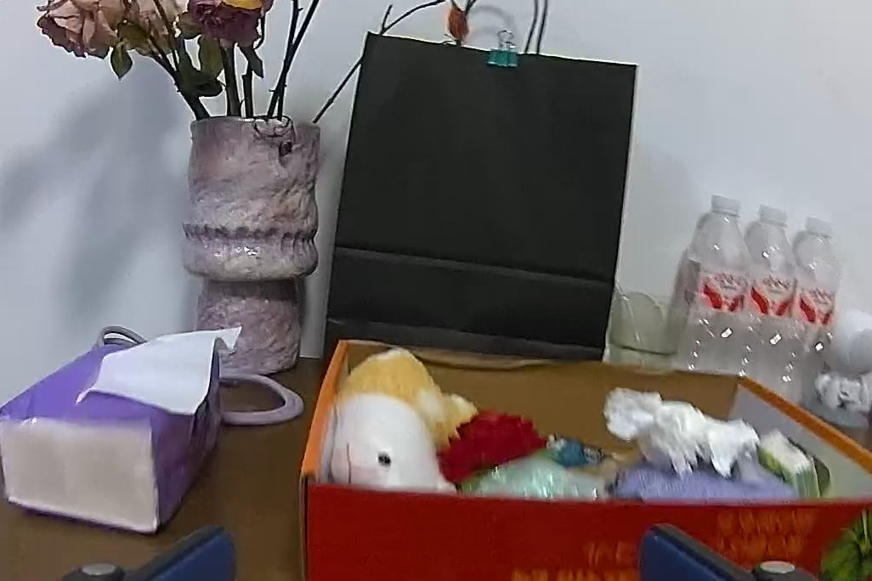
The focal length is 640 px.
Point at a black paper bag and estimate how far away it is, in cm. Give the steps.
Location: (483, 177)
Endpoints: (341, 191), (621, 224)
Size in the image = √((621 - 341)² + (224 - 191)²) = 282 px
Real size ≈ 24.8 cm
Depth = focal length · real size / size in the image = 640 · 24.8 / 282 = 56.3 cm
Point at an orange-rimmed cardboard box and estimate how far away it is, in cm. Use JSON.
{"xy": [398, 556], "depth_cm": 25.3}
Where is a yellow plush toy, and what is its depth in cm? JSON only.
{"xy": [393, 373], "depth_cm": 35.1}
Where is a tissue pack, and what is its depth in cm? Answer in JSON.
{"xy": [91, 457], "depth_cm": 29.2}
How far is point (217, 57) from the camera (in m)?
0.504
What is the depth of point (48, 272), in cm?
66.9
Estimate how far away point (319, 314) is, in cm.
65.8
